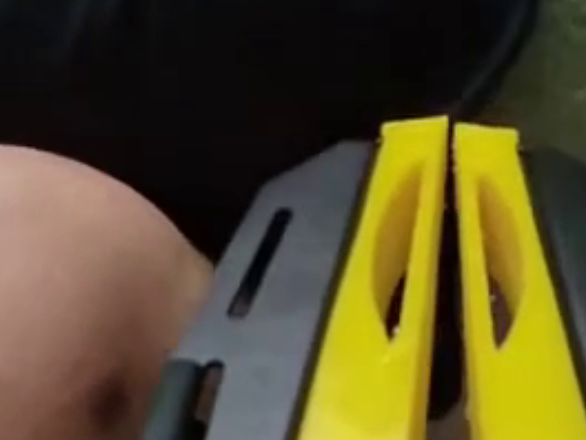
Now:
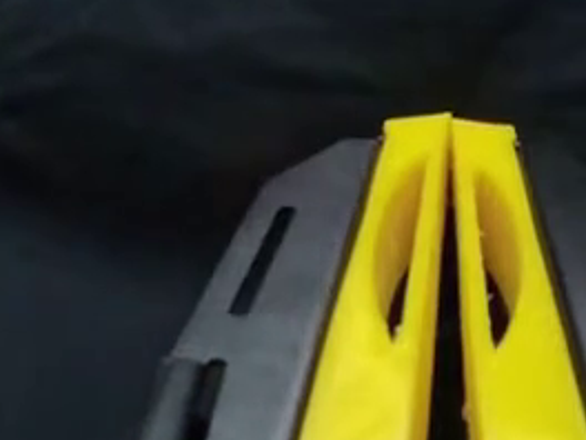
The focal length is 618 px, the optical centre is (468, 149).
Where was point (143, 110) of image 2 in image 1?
out of view
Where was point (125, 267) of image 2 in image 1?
out of view
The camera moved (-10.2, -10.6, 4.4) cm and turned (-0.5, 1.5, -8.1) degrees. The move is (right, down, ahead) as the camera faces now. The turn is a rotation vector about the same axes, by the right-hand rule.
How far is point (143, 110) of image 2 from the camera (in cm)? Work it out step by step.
In image 1: out of view, so can't triangulate
Depth ≈ 16.4 cm
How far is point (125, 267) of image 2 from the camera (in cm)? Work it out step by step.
In image 1: out of view, so can't triangulate
Depth ≈ 15.5 cm
